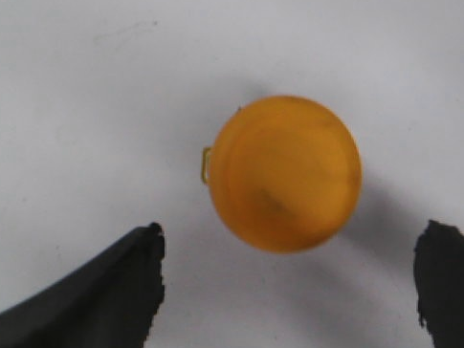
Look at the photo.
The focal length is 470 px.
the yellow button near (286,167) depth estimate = 11 centimeters
